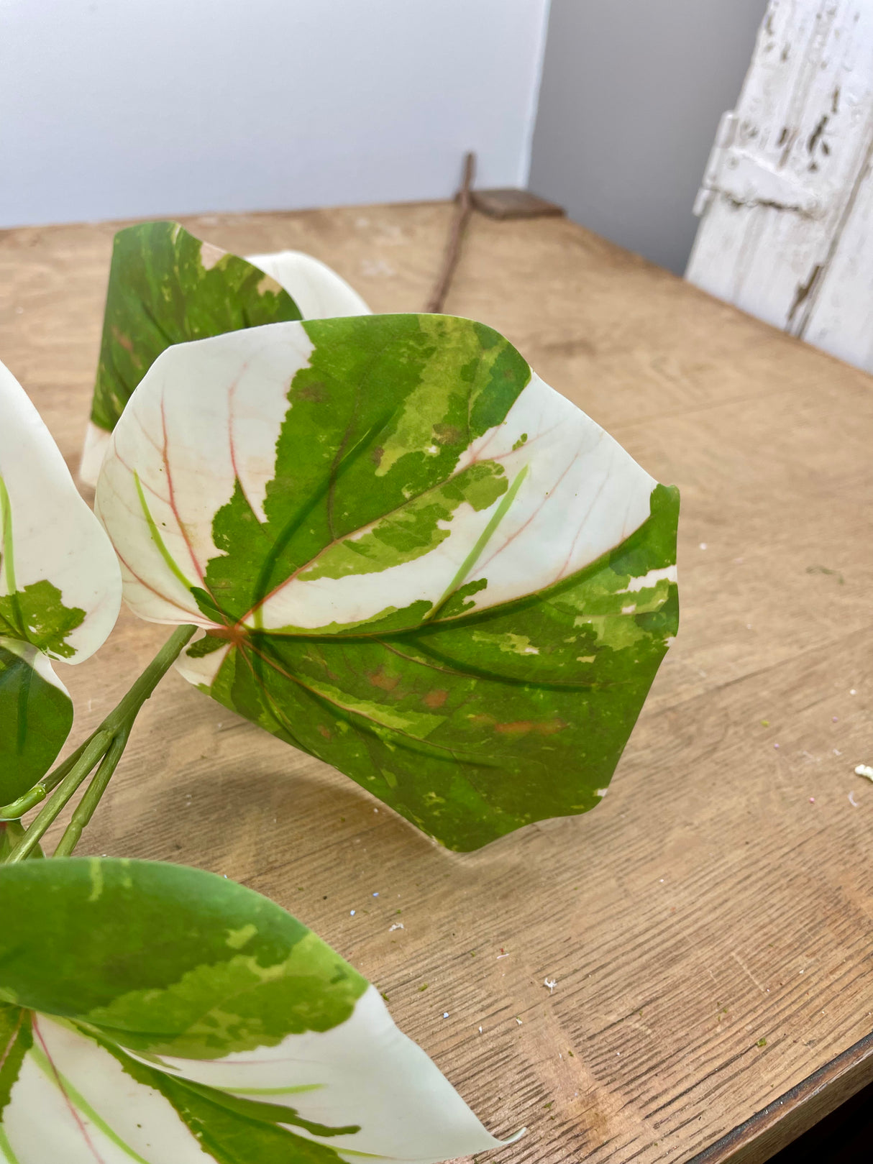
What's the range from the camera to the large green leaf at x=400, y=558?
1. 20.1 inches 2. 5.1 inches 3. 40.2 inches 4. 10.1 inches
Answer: 4
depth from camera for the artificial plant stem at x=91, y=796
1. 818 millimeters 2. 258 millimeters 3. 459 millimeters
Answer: 2
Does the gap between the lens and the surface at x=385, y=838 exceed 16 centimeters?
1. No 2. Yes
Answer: 2
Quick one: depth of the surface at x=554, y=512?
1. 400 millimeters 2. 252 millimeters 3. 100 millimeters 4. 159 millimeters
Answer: 2
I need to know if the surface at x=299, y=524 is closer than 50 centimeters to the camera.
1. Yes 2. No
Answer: 1
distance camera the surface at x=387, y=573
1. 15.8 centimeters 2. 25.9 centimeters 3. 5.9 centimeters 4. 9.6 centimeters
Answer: 2
